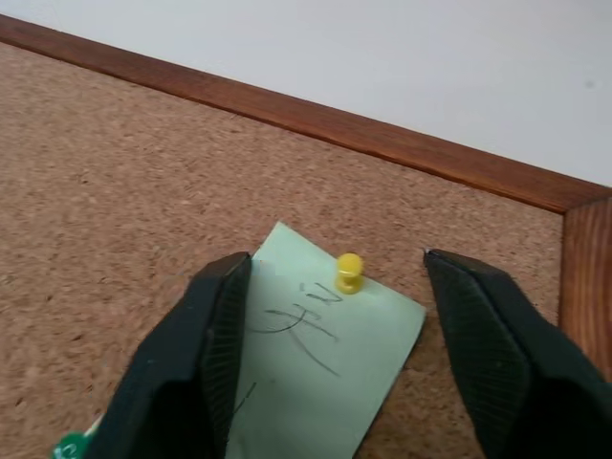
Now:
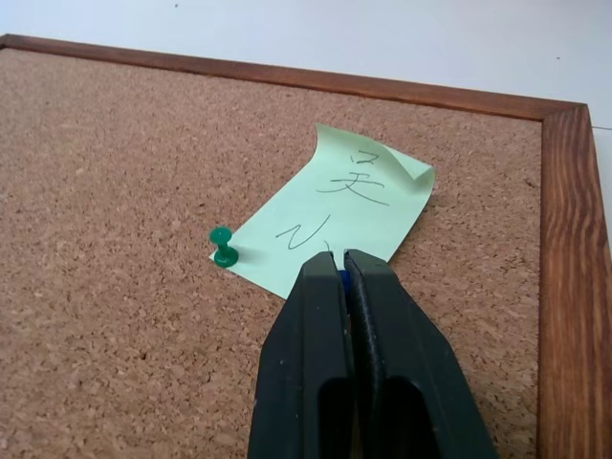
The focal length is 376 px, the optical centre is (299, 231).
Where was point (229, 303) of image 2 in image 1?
out of view
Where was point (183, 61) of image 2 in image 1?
[102, 56]
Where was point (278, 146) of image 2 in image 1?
[205, 228]
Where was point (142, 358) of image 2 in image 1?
out of view
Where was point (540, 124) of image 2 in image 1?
[561, 220]
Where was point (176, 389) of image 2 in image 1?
out of view
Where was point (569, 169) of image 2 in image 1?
[597, 317]
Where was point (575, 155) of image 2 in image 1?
[605, 289]
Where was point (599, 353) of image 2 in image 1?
out of view
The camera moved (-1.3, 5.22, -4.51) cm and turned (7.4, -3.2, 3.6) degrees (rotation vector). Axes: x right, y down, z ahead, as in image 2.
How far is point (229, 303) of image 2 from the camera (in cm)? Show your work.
Match in image 1: out of view, so can't triangulate
Depth by eye ≈ 10.8 cm
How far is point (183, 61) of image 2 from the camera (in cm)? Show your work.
Match in image 1: (102, 56)
Lens distortion: small
Corrected for the turn = (102, 56) rotated by (-7.4, 3.2, -3.6) degrees = (128, 127)
Parallax in y = 127 - 61 = 66 px
Pixels from centre = 127 - 231 = -104 px
Depth = (focal length * move down - pixels from centre * move ahead) / parallax = (376 * 5.22 - (-104) * (-4.51)) / 66 = (1962.72 - 469.04) / 66 = 1493.68 / 66 = 22.6 cm
